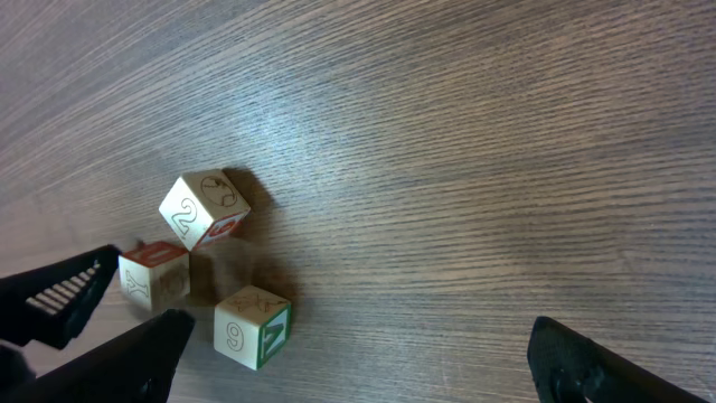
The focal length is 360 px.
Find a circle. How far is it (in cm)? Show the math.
Pixel: (217, 190)
Opposite edges: (204, 177), (232, 205)
Apparent span = sqrt((232 - 204)^2 + (205 - 177)^2) = 40 px
Physical span ≈ 2.1 cm
Distance = focal length * physical span / apparent span = 360 * 2.1 / 40 = 18.9 cm
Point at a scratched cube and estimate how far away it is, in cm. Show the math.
Pixel: (252, 315)
Opposite edges: (216, 308), (284, 342)
Apparent span = sqrt((284 - 216)^2 + (342 - 308)^2) = 76 px
Physical span ≈ 4.4 cm
Distance = focal length * physical span / apparent span = 360 * 4.4 / 76 = 20.8 cm
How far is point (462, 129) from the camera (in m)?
0.150
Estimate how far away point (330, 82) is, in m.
0.170
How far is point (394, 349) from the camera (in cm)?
18.7
